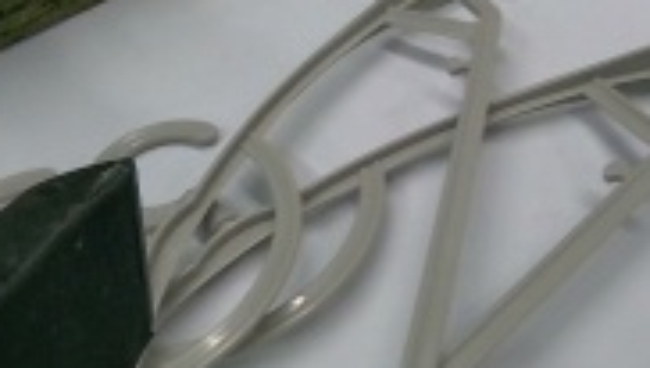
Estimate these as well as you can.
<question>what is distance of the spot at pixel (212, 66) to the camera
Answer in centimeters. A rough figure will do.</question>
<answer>38 centimeters.</answer>
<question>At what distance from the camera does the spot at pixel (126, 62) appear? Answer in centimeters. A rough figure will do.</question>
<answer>39 centimeters.</answer>
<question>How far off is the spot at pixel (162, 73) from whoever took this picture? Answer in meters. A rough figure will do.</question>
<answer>0.38 meters.</answer>
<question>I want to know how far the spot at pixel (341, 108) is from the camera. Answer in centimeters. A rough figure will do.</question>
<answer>35 centimeters.</answer>
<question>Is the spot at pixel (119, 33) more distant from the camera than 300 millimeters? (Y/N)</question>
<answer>Y.</answer>
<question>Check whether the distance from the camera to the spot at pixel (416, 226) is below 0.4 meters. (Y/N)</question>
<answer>Y.</answer>
